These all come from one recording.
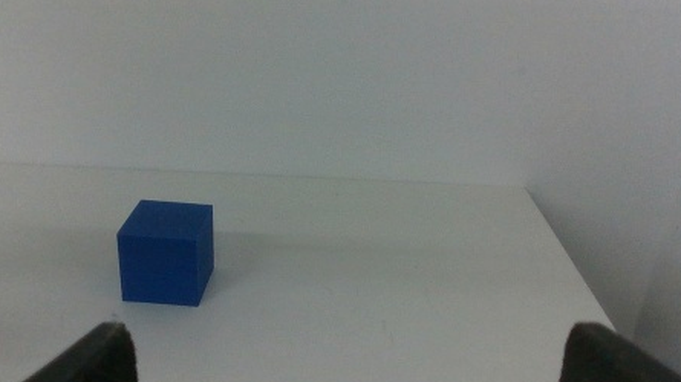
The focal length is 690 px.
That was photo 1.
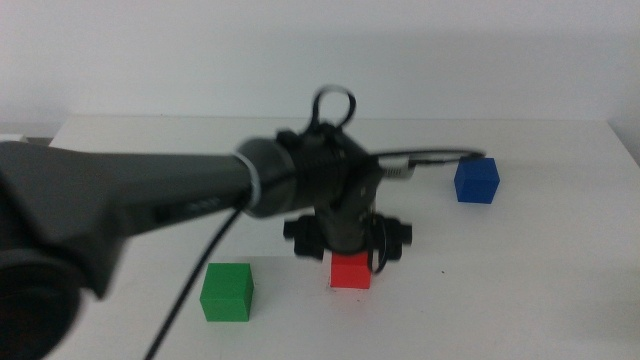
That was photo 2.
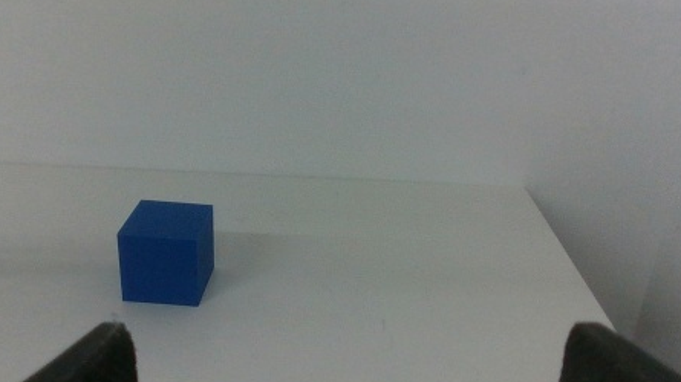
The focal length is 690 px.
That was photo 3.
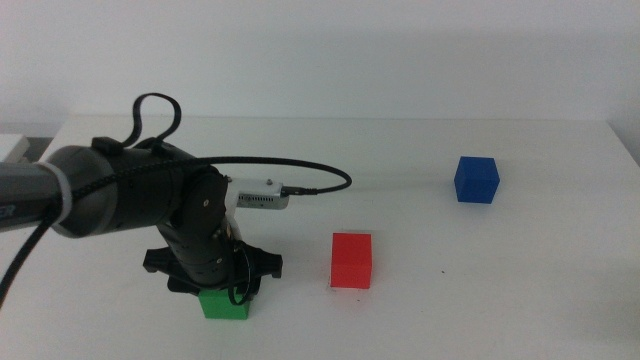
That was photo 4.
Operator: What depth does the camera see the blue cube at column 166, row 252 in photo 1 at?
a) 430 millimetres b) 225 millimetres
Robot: a
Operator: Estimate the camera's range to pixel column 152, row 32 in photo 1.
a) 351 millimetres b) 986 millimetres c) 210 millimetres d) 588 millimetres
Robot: d
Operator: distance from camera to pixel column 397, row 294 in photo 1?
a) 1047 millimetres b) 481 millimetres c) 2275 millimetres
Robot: b
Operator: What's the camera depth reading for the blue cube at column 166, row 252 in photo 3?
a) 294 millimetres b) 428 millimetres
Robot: b
